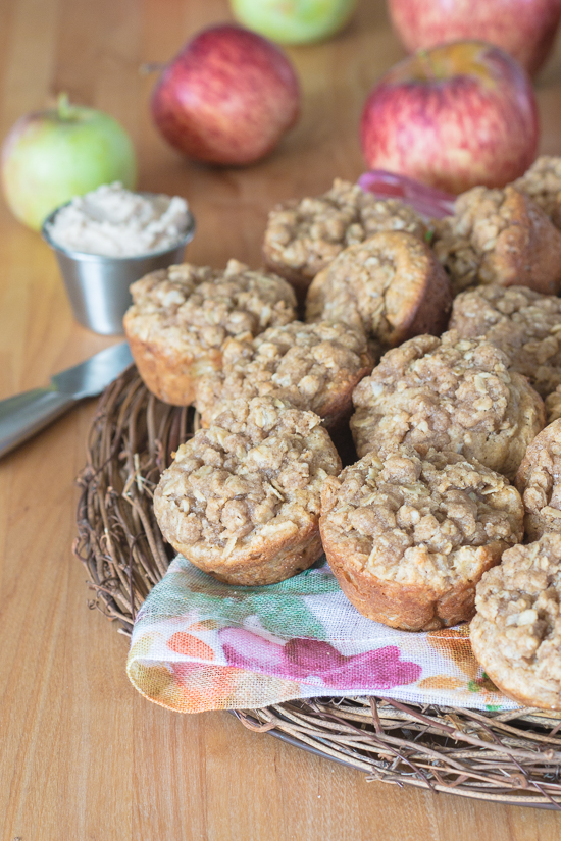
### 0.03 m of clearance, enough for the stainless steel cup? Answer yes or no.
No

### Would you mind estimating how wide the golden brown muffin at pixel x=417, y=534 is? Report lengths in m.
0.061 m

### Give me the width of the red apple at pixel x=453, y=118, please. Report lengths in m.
0.073 m

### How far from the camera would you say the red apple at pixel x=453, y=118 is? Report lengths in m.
0.649 m

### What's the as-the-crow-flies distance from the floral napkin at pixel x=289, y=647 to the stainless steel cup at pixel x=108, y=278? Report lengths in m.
0.243 m

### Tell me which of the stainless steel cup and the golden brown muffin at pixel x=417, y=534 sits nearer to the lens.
The golden brown muffin

